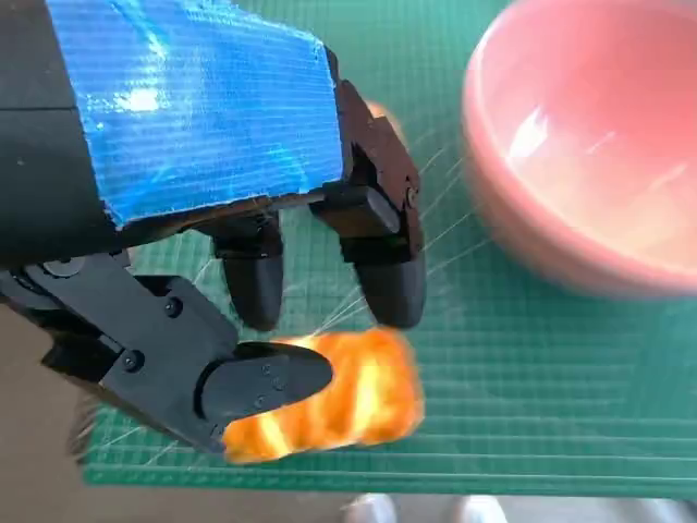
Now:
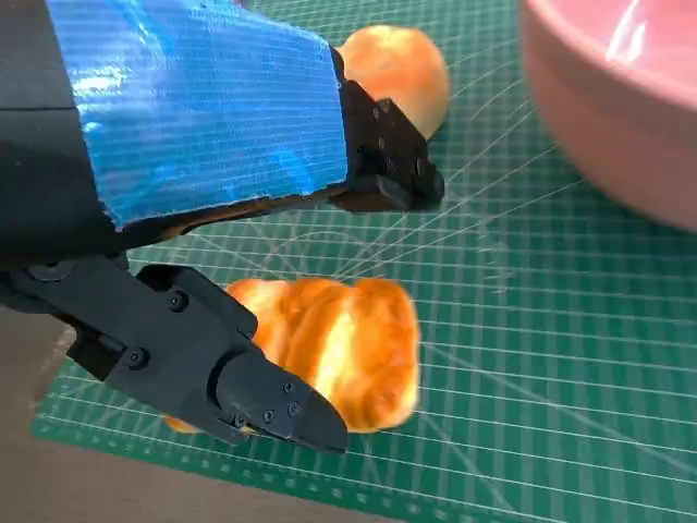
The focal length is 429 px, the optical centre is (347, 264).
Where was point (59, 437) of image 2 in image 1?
[114, 480]
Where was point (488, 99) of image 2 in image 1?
[428, 171]
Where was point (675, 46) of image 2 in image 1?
[552, 145]
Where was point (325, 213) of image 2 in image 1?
[312, 270]
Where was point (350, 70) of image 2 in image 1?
hidden
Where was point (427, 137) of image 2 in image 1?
hidden
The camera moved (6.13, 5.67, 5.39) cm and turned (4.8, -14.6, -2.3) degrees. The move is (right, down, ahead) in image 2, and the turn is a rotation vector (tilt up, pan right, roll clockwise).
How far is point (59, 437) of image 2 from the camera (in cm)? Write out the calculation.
Match in image 1: (114, 480)
Lens distortion: small
Without the rotation = (114, 480) rotated by (-4.8, 14.6, 2.3) degrees = (226, 495)
Parallax in x = 226 - 59 = 167 px
Pixels from centre = 226 - 347 = -121 px
Depth = (focal length * move right - pixels from centre * move ahead) / parallax = (429 * 6.13 - (-121) * 5.39) / 167 = (2629.77 - (-652.19)) / 167 = 3281.96 / 167 = 19.7 cm
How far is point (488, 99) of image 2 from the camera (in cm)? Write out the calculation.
Match in image 1: (428, 171)
Lens distortion: small
Without the rotation = (428, 171) rotated by (-4.8, 14.6, 2.3) degrees = (551, 208)
Parallax in y = 208 - 99 = 109 px
Pixels from centre = 208 - 264 = -56 px
Depth = (focal length * move down - pixels from centre * move ahead) / parallax = (429 * 5.67 - (-56) * 5.39) / 109 = (2432.43 - (-301.84)) / 109 = 2734.27 / 109 = 25.1 cm
